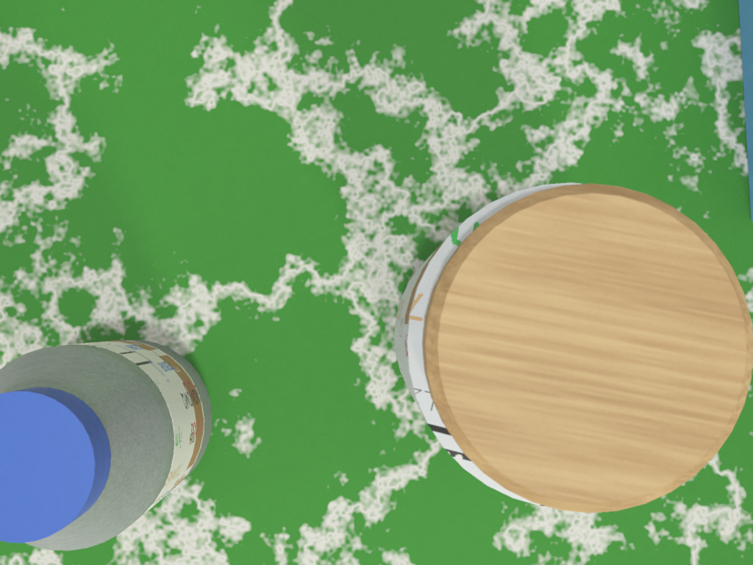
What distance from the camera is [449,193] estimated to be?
1.016 ft

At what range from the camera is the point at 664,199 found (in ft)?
1.02

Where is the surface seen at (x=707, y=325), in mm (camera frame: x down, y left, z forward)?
(7, -57, 180)

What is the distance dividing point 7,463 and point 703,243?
13.9cm

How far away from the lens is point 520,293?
0.18m

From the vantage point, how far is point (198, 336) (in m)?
0.31

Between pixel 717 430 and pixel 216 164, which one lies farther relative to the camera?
pixel 216 164

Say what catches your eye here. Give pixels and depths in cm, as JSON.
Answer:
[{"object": "jar", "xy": [577, 346], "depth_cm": 18.0}]

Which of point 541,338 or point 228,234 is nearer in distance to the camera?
point 541,338

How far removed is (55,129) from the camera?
1.016 feet

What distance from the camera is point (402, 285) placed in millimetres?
309

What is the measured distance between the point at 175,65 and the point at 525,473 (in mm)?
185

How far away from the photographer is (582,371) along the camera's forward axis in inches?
7.08

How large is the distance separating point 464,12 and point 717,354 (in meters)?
0.16

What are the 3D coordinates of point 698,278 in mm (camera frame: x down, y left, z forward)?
(-1, -56, 181)

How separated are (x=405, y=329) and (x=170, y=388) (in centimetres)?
7.4

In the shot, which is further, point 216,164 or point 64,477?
point 216,164

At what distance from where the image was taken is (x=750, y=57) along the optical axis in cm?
30.4
